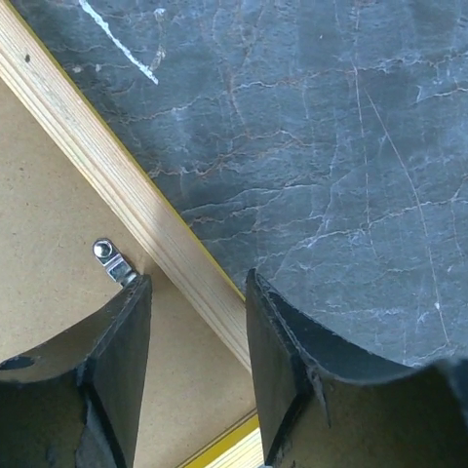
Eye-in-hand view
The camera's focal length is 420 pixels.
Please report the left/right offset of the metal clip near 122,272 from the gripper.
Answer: 2.8 centimetres left
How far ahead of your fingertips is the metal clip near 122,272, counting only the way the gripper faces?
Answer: 0.6 centimetres
